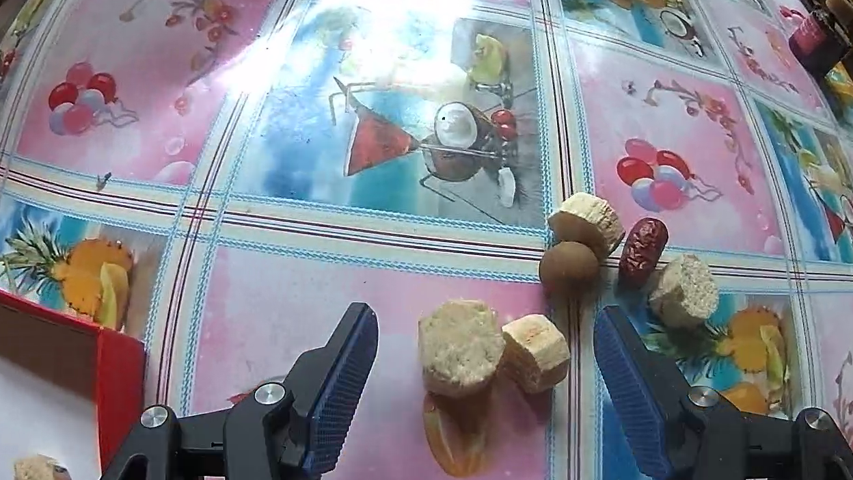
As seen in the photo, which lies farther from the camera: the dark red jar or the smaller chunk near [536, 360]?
The more distant is the dark red jar.

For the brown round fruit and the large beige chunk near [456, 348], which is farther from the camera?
I think the brown round fruit.

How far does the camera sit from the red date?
Its depth is about 161 millimetres.

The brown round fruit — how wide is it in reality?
Close to 21 millimetres.

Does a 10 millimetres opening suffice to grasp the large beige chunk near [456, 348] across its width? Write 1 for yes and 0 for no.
0

